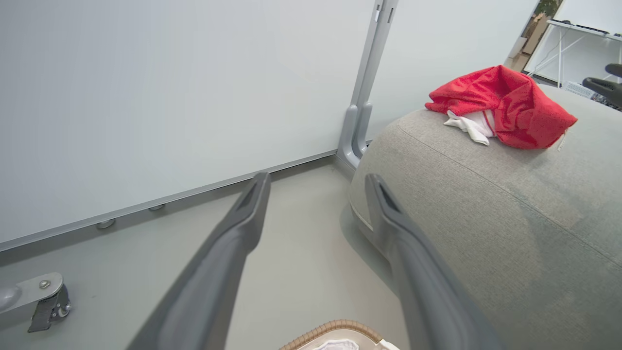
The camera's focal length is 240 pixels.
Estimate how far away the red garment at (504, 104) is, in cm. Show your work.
True size ≈ 19.5 cm
Edges: (451, 80), (564, 131)
Size in pixels = √((564 - 451)² + (131 - 80)²) = 124 px
Distance = focal length × true size / size in pixels = 240 × 19.5 / 124 = 37.7 cm
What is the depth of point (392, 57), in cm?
71.3
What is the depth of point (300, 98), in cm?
60.8
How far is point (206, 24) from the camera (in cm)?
39.6
